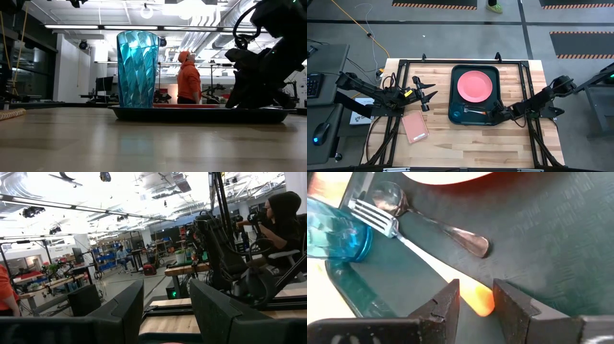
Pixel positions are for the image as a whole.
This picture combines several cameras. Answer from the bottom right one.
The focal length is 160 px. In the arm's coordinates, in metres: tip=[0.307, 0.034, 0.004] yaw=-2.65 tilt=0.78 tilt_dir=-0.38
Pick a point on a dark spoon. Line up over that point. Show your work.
Dark spoon: at (451, 231)
Going straight down, the gripper lands at: (485, 285)
Offset right in the picture ≈ -0.035 m
Offset up in the picture ≈ 0.052 m
Picture right, in the arm's axes = (cos(yaw), sin(yaw)) = (cos(-2.65), sin(-2.65)) = (-0.882, -0.472)
Picture up, in the arm's axes = (-sin(yaw), cos(yaw)) = (0.472, -0.882)
Move = offset right × picture right + offset up × picture up = -0.035 × (-0.882, -0.472) + 0.052 × (0.472, -0.882) = (0.055, -0.029) m
Goal = tip + move = (0.307, 0.034) + (0.055, -0.029) = (0.362, 0.005) m
Length of the move = √(0.055² + (-0.029)²) = 0.062 m
Lined up already (within 0.02 m)? 0.062 ≥ 0.02, so no
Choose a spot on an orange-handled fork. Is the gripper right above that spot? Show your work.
Orange-handled fork: at (372, 215)
Going straight down, the gripper lands at: (485, 285)
Offset right in the picture ≈ -0.141 m
Offset up in the picture ≈ 0.087 m
Picture right, in the arm's axes = (cos(yaw), sin(yaw)) = (cos(-2.65), sin(-2.65)) = (-0.882, -0.472)
Picture up, in the arm's axes = (-sin(yaw), cos(yaw)) = (0.472, -0.882)
Move = offset right × picture right + offset up × picture up = -0.141 × (-0.882, -0.472) + 0.087 × (0.472, -0.882) = (0.165, -0.010) m
Goal = tip + move = (0.307, 0.034) + (0.165, -0.010) = (0.472, 0.024) m
Length of the move = √(0.165² + (-0.010)²) = 0.165 m
Lined up (within 0.02 m)? 0.165 ≥ 0.02, so no
